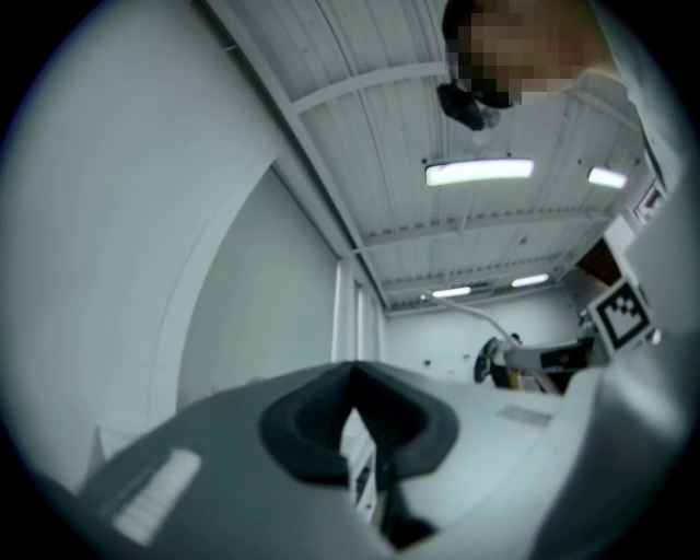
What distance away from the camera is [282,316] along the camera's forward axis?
1061 mm

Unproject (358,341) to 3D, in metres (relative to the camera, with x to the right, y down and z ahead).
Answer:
(0.109, 1.043, 2.666)

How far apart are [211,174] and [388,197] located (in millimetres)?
1724

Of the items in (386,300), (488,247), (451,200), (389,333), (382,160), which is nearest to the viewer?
(382,160)

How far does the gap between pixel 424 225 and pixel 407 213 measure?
359 mm

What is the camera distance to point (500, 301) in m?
3.850

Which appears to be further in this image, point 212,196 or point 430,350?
point 430,350

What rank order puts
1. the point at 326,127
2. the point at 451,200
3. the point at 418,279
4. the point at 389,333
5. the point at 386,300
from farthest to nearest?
the point at 389,333 → the point at 386,300 → the point at 418,279 → the point at 451,200 → the point at 326,127

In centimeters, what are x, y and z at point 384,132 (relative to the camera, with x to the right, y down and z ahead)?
(29.0, -130.2, 115.9)

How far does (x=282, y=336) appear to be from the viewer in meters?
1.021

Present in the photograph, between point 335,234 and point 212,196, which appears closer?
point 212,196

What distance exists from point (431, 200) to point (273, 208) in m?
1.748

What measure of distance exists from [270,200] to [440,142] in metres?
1.594

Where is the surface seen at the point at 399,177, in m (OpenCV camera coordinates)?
(0.512, -1.090, 1.558)

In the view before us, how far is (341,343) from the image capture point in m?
1.759

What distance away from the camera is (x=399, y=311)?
455.0 cm

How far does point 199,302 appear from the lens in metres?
0.549

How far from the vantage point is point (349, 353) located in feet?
5.652

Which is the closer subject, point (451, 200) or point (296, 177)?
point (296, 177)

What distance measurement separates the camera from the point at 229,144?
23.28 inches

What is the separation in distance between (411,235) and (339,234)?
1004mm

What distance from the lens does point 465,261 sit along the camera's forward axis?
2920mm

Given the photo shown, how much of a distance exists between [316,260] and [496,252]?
3289mm
